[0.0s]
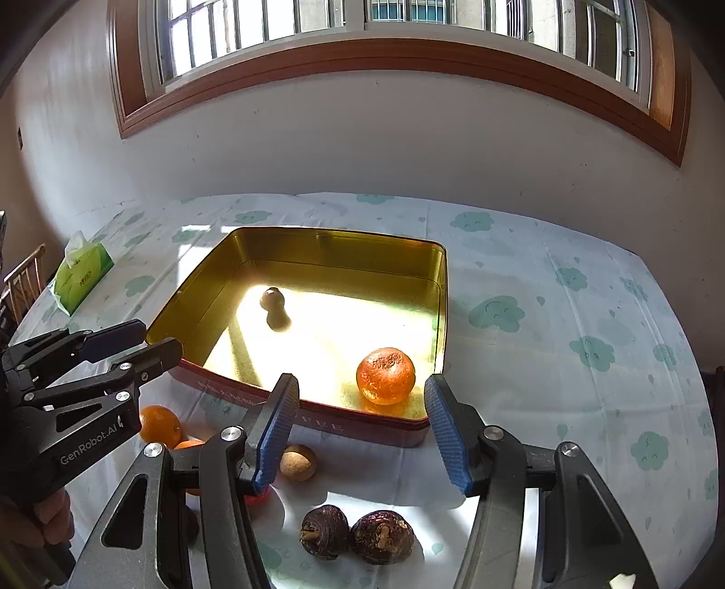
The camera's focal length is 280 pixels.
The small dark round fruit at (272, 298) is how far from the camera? 25.6 centimetres
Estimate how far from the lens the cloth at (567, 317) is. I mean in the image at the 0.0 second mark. 24.6 centimetres
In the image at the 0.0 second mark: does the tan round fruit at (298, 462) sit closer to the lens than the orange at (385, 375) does yes
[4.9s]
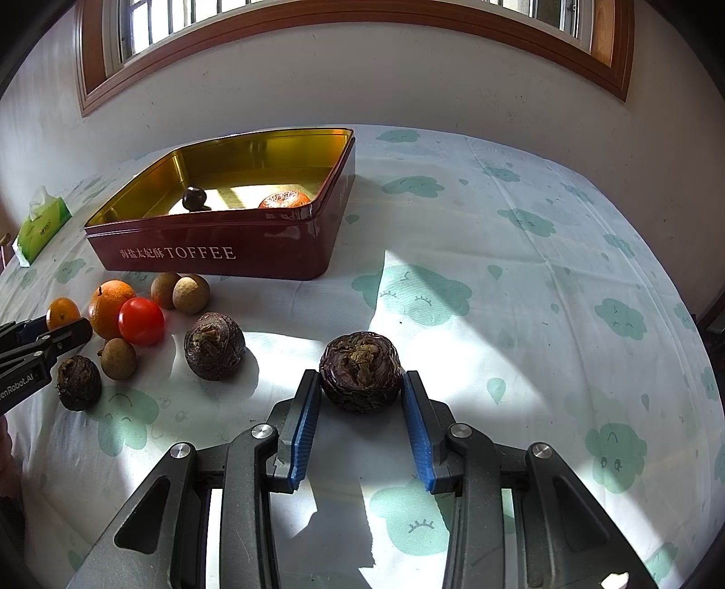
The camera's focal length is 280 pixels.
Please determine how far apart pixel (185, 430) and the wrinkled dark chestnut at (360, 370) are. 9.4 centimetres
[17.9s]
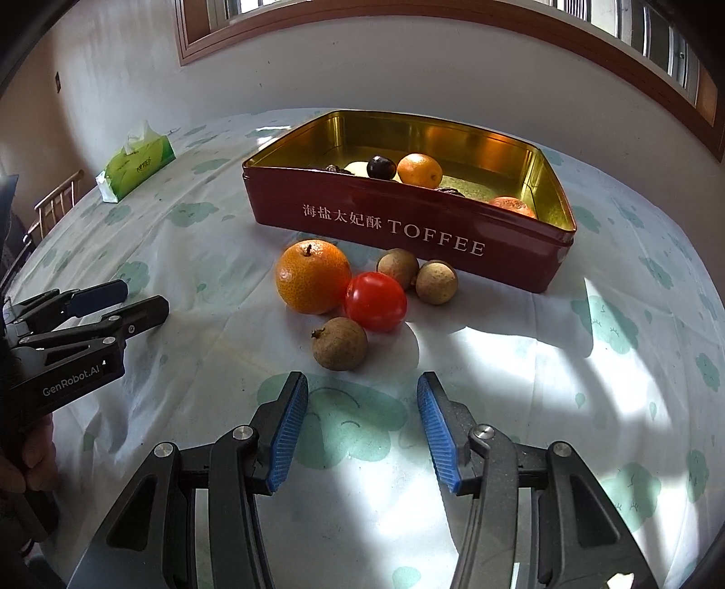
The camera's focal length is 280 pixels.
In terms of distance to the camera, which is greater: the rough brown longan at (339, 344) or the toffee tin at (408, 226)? the toffee tin
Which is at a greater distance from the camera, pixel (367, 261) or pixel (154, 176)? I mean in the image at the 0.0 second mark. pixel (154, 176)
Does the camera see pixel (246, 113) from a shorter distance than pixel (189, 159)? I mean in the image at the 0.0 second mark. yes
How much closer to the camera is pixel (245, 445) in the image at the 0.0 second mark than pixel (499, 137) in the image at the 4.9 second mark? 39.9 centimetres
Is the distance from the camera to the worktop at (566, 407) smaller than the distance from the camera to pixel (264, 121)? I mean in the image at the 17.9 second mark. yes
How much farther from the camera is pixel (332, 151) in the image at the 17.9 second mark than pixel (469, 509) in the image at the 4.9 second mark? 24.9 centimetres
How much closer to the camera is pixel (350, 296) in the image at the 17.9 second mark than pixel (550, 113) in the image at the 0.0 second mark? 19.8 centimetres
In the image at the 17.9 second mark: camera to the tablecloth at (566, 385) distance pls 11.9 centimetres
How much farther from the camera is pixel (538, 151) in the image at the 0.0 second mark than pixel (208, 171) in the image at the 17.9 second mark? 9.5 centimetres
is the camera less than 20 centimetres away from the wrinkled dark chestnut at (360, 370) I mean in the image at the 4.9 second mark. yes
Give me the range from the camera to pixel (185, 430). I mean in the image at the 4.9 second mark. 10.8 centimetres
